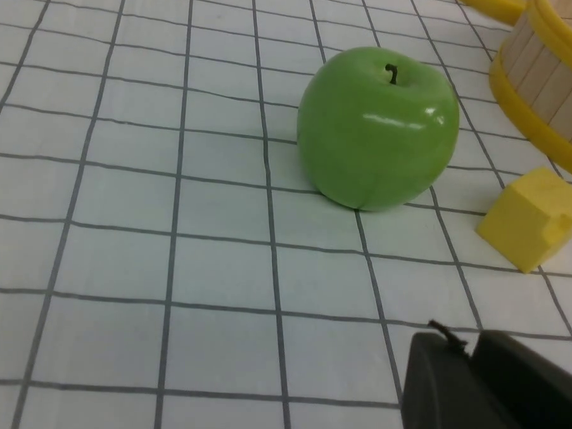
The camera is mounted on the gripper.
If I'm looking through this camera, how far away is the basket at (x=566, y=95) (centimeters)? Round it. about 36 cm
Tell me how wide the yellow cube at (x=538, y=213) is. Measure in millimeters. about 48 mm
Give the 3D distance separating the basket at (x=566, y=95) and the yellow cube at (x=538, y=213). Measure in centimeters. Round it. about 12 cm
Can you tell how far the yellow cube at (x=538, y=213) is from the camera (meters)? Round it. about 0.28 m
